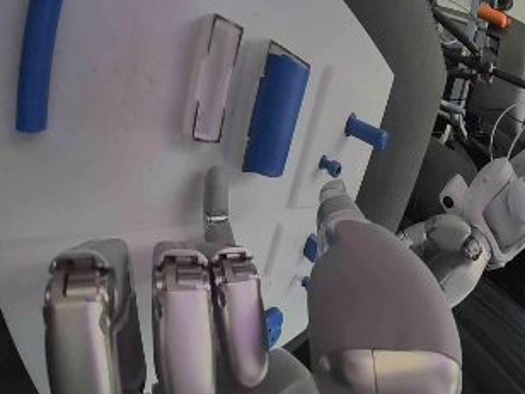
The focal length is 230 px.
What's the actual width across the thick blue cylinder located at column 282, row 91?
25 millimeters.
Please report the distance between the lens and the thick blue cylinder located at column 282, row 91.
123 millimeters.
